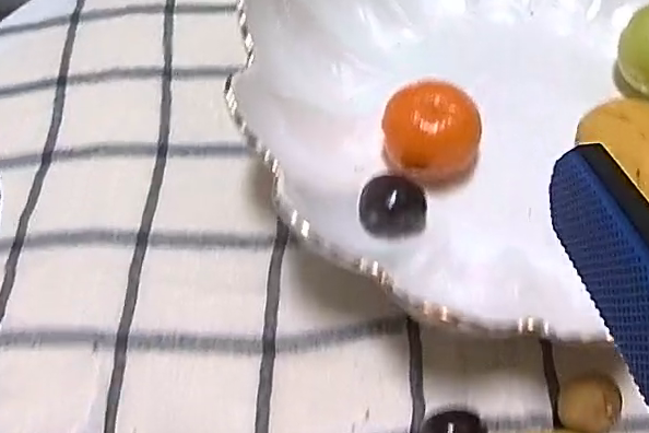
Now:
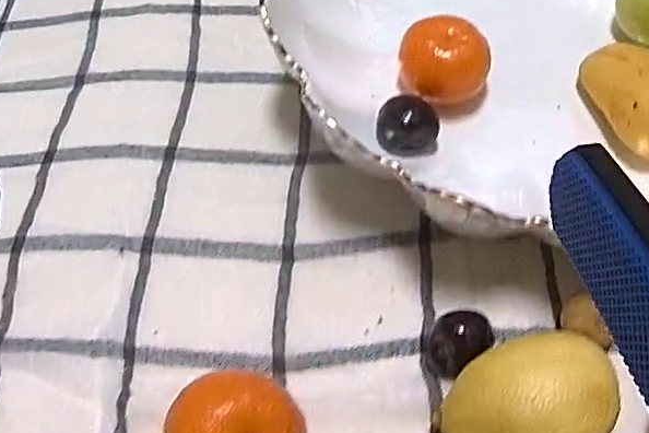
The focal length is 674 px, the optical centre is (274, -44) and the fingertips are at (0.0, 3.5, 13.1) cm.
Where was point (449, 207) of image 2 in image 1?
[434, 321]
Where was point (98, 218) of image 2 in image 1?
[71, 310]
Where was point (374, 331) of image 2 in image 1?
[361, 426]
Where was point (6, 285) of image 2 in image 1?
out of view
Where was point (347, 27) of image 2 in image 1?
[327, 93]
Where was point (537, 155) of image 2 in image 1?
[532, 228]
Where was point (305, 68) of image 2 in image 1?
[278, 157]
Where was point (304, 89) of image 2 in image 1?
[277, 183]
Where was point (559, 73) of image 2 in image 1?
[556, 132]
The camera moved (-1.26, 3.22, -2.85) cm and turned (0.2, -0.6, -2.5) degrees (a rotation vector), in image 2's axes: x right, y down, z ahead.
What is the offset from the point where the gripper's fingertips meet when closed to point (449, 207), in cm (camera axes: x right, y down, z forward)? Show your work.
Same point in image 1: (434, 321)
Lens distortion: too large to triangulate
Depth ≈ 21.9 cm
Right of the camera ≈ 6.1 cm
Down from the camera ≈ 8.8 cm
Offset = (right, down, depth) − fingertips = (6.1, 8.8, 21.9) − (0.0, 3.5, 13.1) = (6.1, 5.3, 8.8) cm
Between the fingers? no
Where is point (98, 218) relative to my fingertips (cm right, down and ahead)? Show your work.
Same point in image 1: (71, 310)
Lens distortion: too large to triangulate
Depth ≈ 28.4 cm
Right of the camera ≈ -8.0 cm
Down from the camera ≈ 11.9 cm
Offset = (right, down, depth) − fingertips = (-8.0, 11.9, 28.4) − (0.0, 3.5, 13.1) = (-8.0, 8.4, 15.3) cm
Between the fingers? no
